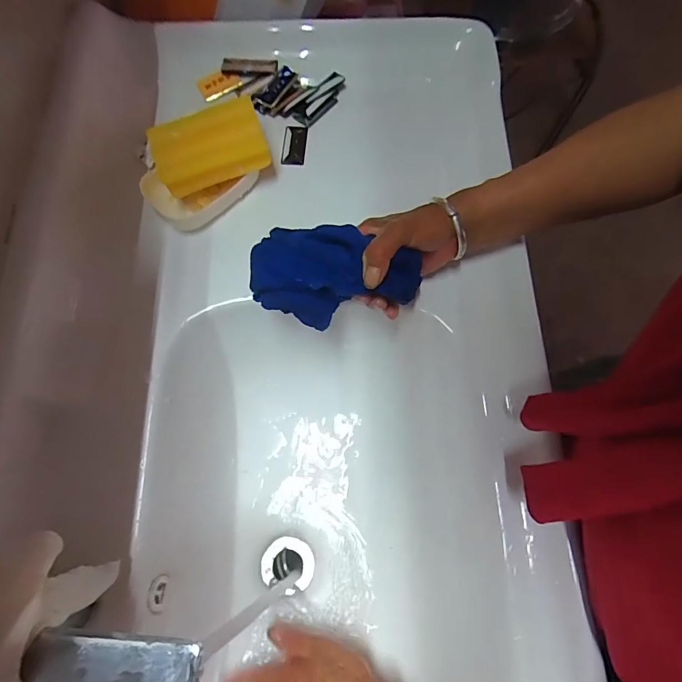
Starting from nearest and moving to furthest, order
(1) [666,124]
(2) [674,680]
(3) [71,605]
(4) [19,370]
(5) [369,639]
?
(2) [674,680], (3) [71,605], (1) [666,124], (4) [19,370], (5) [369,639]

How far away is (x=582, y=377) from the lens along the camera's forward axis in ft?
1.589

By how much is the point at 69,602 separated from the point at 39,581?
52 millimetres

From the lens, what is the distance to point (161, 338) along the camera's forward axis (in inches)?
15.46

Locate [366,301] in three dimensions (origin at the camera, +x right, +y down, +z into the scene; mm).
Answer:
(24, -36, 376)

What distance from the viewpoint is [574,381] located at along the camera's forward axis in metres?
0.487

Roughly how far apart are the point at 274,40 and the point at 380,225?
30.5cm

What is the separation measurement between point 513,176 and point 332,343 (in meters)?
0.237

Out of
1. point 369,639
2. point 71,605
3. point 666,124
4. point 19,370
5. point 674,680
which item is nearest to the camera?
point 674,680

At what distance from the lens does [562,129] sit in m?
1.307

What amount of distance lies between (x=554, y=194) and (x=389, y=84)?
28.0cm

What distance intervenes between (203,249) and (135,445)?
8.39 inches

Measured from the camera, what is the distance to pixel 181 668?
0.701 feet

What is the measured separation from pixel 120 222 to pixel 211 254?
10.5cm

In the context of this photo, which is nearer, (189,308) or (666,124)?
(666,124)

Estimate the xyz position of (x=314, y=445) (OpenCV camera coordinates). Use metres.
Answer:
(-0.031, 0.123, 0.482)

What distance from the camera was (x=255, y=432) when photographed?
0.473 metres

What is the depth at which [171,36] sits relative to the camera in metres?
0.485

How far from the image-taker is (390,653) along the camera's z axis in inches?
16.42

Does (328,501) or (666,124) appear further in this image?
(328,501)

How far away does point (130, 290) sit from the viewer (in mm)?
433

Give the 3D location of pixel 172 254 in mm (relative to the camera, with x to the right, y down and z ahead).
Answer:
(-172, -89, 421)

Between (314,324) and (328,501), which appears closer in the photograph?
(314,324)
